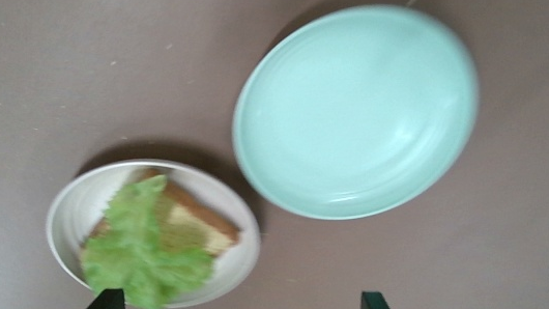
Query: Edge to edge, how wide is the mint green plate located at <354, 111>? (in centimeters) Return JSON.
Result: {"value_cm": 21.4}
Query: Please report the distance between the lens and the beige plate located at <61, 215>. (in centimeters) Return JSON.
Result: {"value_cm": 36.9}
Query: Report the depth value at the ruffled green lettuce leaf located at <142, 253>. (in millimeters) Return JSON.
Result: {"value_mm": 365}
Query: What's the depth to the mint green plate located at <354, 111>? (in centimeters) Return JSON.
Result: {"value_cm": 34.6}
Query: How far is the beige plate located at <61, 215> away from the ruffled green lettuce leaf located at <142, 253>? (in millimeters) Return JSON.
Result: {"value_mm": 84}
